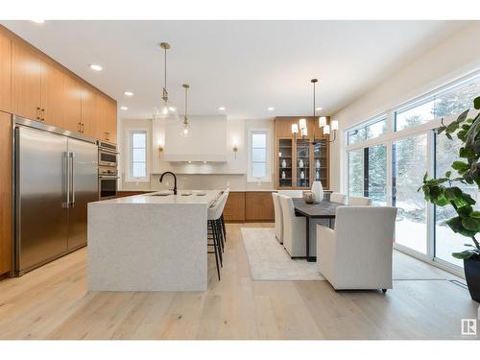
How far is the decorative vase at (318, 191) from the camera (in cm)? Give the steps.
Edges: (315, 180), (320, 202)
Real size ≈ 36.7 cm
Size in pixels = √((320 − 315)² + (202 − 180)²) = 23 px
Focal length ≈ 240 px
Distance from the camera = focal length × real size ÷ size in pixels = 240 × 36.7 ÷ 23 = 383.0 cm
